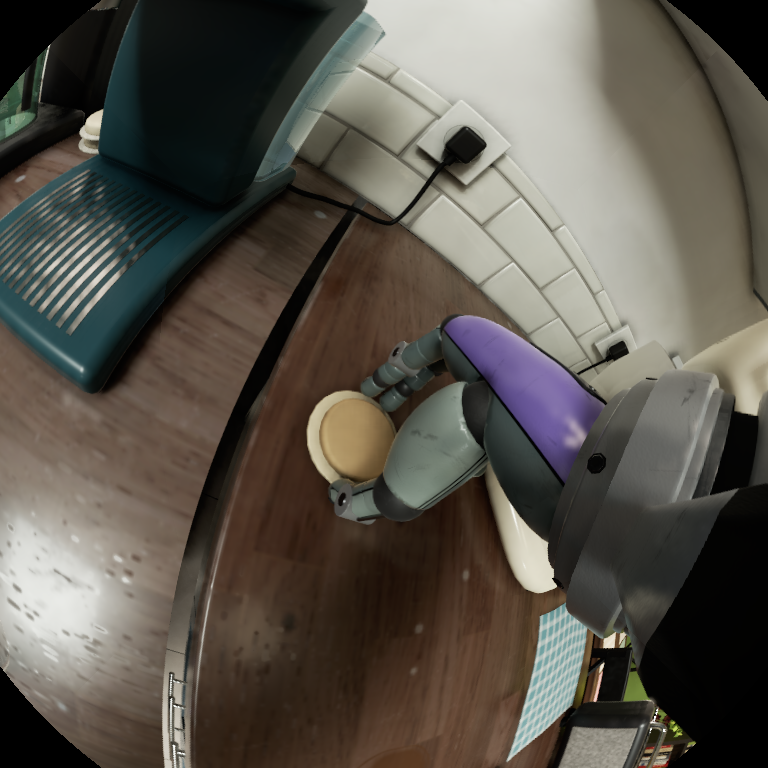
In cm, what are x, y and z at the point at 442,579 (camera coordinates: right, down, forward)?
(4.3, 14.3, 17.4)

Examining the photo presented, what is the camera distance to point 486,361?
85 mm

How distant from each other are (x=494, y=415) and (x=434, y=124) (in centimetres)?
35.4

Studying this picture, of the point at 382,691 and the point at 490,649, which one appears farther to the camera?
the point at 490,649

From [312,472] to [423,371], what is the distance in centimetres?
9.1

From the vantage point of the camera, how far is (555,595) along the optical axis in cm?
25.0

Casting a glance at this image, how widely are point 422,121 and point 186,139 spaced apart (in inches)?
10.76

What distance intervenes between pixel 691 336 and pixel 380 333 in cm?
72.6

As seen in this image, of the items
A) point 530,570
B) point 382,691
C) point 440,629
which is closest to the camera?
point 382,691

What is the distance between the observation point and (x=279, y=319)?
0.568m

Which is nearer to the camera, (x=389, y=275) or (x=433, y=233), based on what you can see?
(x=389, y=275)

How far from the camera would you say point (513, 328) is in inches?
18.40

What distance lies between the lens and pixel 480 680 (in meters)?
0.143

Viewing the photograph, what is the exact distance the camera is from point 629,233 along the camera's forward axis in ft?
0.935

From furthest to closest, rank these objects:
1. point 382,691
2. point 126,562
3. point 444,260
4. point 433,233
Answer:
1. point 444,260
2. point 433,233
3. point 382,691
4. point 126,562

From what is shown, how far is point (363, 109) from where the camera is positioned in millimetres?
235

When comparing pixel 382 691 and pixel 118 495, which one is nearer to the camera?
pixel 118 495

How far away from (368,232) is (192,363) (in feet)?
0.830

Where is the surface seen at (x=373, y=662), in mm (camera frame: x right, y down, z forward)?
(-6, 170, 117)

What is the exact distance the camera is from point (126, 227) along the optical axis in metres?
0.105

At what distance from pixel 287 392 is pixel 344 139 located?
1.094ft

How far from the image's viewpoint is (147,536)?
87 mm

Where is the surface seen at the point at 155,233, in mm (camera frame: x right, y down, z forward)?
(-139, -92, 119)
